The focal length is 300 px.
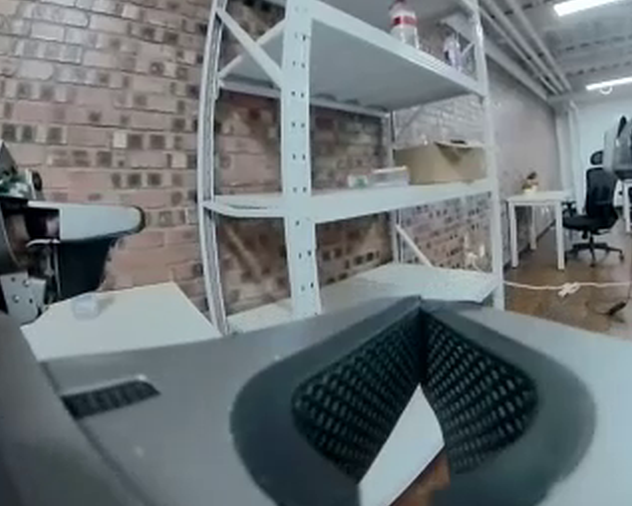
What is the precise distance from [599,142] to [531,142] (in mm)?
1849

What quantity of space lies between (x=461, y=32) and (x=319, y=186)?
85.49 inches

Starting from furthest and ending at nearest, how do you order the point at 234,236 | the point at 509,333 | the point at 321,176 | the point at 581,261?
the point at 581,261 → the point at 321,176 → the point at 234,236 → the point at 509,333

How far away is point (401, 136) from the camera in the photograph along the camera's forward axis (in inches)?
56.49

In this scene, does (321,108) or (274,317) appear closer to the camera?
(274,317)

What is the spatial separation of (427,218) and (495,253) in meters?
0.734

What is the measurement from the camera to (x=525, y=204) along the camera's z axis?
99.98 inches

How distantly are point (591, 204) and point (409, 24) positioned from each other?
302.5 centimetres

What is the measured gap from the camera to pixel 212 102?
3.165 feet

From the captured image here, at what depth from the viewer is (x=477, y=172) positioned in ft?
3.023

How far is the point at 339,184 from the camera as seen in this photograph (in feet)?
4.642

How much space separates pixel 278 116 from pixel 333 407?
1250 mm

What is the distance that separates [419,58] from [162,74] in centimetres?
85.6

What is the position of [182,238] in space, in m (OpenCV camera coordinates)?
(-0.451, -0.034, 1.066)

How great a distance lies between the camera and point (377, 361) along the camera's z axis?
96 mm

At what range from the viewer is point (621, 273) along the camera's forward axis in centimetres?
189.0

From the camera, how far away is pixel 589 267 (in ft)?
7.316

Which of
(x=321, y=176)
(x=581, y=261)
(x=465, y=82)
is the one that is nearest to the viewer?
(x=465, y=82)

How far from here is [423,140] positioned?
175.3 cm

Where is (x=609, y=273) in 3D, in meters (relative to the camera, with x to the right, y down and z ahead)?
(2.516, 0.409, 1.963)

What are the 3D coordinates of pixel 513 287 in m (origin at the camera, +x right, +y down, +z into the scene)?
(1.646, 0.403, 2.317)

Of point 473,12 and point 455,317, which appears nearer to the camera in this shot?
point 455,317

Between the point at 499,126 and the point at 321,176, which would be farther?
the point at 499,126
